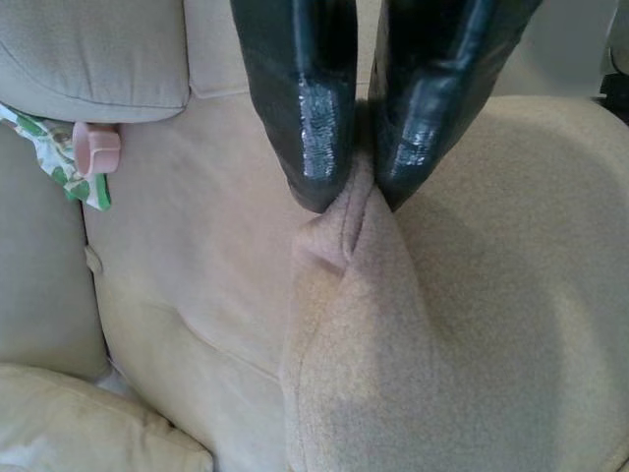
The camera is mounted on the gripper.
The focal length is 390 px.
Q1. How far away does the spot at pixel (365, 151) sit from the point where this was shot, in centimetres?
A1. Around 7.6 centimetres.

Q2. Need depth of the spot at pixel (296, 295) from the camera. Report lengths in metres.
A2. Around 0.106 metres.

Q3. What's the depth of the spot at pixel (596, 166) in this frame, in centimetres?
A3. Around 12.6 centimetres.

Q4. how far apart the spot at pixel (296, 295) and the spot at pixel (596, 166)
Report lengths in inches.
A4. Around 4.1 inches.

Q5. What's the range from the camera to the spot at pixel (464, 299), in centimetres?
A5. Around 9.8 centimetres.

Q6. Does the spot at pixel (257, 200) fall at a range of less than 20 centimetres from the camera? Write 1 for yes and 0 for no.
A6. 0

